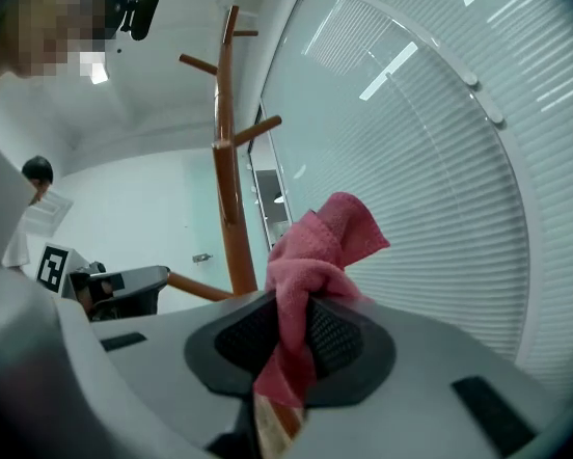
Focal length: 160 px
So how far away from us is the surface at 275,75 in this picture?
Measured from the camera, the surface at 275,75 is 0.746 meters away.
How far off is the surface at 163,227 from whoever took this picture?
The surface at 163,227 lies at roughly 1.188 meters from the camera.
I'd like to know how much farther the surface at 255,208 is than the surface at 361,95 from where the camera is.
How much farther the surface at 255,208 is than the surface at 361,95 from the camera: 1.261 meters.
